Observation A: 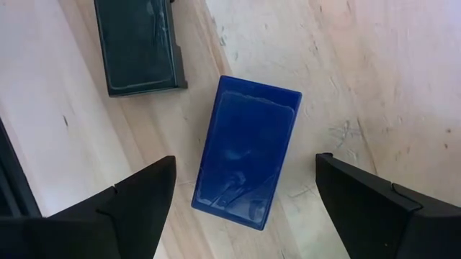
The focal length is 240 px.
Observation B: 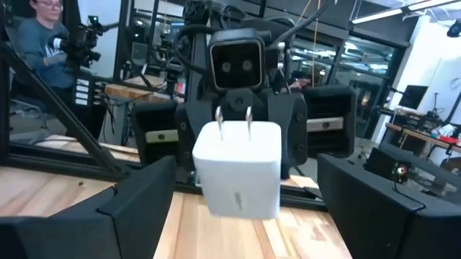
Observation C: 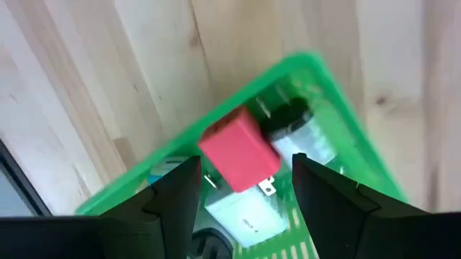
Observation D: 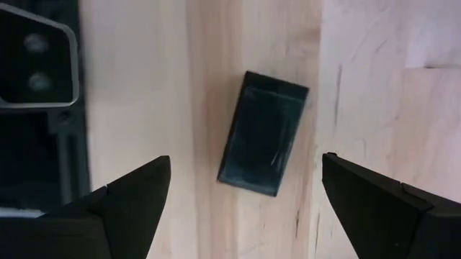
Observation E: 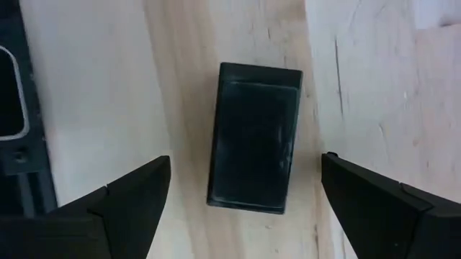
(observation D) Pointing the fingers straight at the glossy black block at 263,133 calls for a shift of 0.3 in right and 0.4 in up.
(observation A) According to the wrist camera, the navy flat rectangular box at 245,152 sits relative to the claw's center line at 0.4 in up.
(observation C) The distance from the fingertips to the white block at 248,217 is 2.4 in.
